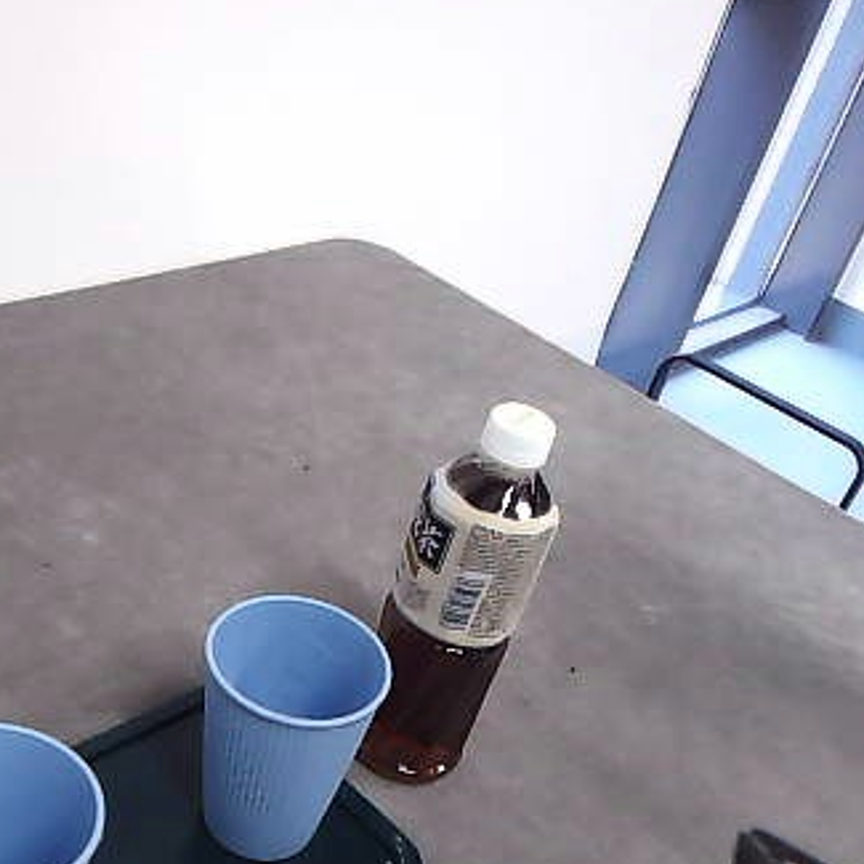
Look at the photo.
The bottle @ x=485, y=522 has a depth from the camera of 21in.
